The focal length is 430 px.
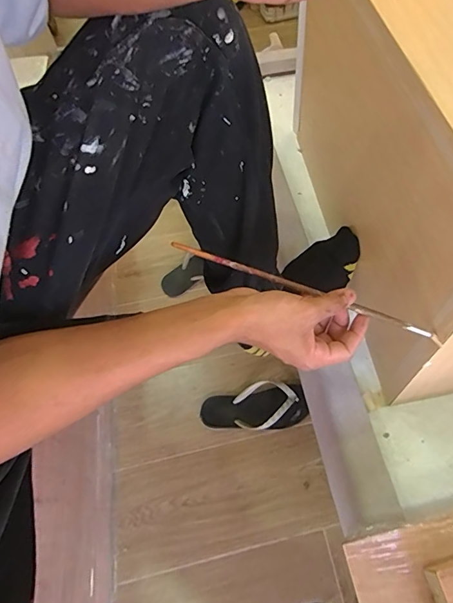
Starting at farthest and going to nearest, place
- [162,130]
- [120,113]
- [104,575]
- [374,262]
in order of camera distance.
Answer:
[104,575], [374,262], [162,130], [120,113]

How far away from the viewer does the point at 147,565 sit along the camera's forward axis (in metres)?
0.872

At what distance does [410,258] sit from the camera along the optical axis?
17.82 inches

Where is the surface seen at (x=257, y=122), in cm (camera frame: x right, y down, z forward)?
(3.4, -19.5, 44.6)

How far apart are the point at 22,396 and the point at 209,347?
0.462ft

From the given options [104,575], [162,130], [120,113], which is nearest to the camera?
[120,113]

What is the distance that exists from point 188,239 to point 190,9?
2.815 feet

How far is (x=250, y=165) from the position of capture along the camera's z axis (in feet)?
1.533

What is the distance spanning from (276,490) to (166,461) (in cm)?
23.8

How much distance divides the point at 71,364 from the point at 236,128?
0.927 ft

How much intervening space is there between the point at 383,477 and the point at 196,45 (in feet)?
1.774

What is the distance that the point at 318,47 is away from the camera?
628 mm

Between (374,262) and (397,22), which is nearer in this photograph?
(397,22)

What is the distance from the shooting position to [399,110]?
39.9cm

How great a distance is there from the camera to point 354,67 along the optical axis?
0.488m

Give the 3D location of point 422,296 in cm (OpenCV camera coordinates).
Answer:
(20.9, -0.6, 44.2)

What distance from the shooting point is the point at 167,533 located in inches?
35.35

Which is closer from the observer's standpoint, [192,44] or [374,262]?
[192,44]

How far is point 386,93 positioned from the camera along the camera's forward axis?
417mm

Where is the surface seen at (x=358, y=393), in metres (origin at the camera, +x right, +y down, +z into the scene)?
(0.188, 0.128, 0.604)

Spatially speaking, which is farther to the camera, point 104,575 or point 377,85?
point 104,575

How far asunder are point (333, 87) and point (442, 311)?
0.374 metres

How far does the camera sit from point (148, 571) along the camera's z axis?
34.06 inches
